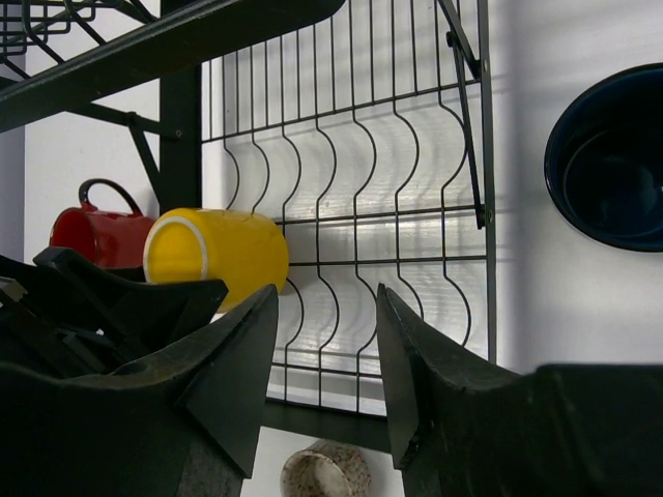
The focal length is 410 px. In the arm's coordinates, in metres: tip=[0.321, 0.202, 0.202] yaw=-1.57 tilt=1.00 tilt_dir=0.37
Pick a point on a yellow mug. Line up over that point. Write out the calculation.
Yellow mug: pixel (194, 243)
Where the gripper would land: (456, 276)
Error right in the image ≈ -0.158 m
Error up in the image ≈ 0.024 m
Image right, in the arm's axes = (cos(yaw), sin(yaw)) = (cos(-1.57), sin(-1.57)) = (0.001, -1.000)
Image up, in the arm's axes = (-sin(yaw), cos(yaw)) = (1.000, 0.001)
Move = error right * image right + error up * image up = -0.158 * (0.001, -1.000) + 0.024 * (1.000, 0.001) = (0.024, 0.158) m
Goal = tip + move = (0.321, 0.202) + (0.024, 0.158) = (0.345, 0.360) m
Distance to move = sqrt(0.024^2 + 0.158^2) = 0.160 m
Lined up before the move (within 0.02 m)? 0.160 >= 0.02, so no
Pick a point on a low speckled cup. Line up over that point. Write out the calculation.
Low speckled cup: pixel (344, 470)
Where the gripper would land: (456, 276)
Error right in the image ≈ -0.081 m
Error up in the image ≈ -0.155 m
Image right, in the arm's axes = (cos(yaw), sin(yaw)) = (cos(-1.57), sin(-1.57)) = (0.001, -1.000)
Image up, in the arm's axes = (-sin(yaw), cos(yaw)) = (1.000, 0.001)
Move = error right * image right + error up * image up = -0.081 * (0.001, -1.000) + (-0.155) * (1.000, 0.001) = (-0.155, 0.081) m
Goal = tip + move = (0.321, 0.202) + (-0.155, 0.081) = (0.166, 0.283) m
Distance to move = sqrt((-0.155)^2 + 0.081^2) = 0.175 m
Lined up before the move (within 0.02 m)? 0.175 >= 0.02, so no
